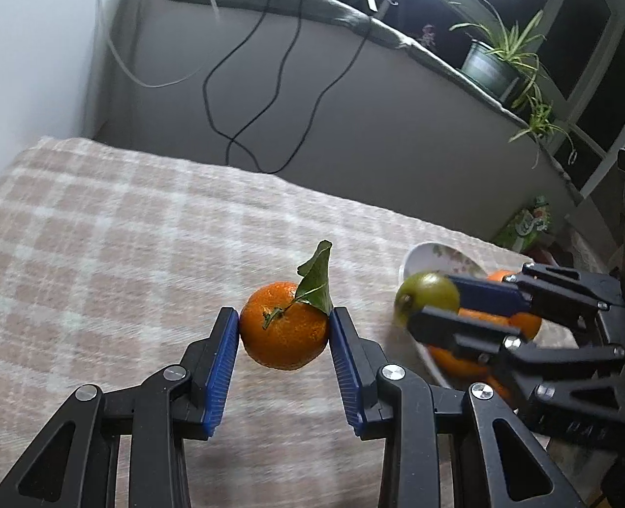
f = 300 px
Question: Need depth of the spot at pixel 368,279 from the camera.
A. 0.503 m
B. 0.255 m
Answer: B. 0.255 m

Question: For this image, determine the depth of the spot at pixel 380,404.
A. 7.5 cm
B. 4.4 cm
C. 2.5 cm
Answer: A. 7.5 cm

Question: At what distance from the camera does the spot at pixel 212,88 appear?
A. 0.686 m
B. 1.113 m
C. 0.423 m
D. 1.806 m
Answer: C. 0.423 m

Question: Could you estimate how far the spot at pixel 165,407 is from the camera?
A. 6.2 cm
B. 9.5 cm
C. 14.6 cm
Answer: A. 6.2 cm

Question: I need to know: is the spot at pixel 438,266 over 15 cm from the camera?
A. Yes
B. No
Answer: A. Yes

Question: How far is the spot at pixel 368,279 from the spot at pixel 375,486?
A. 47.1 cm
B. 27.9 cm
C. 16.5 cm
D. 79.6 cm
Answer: C. 16.5 cm

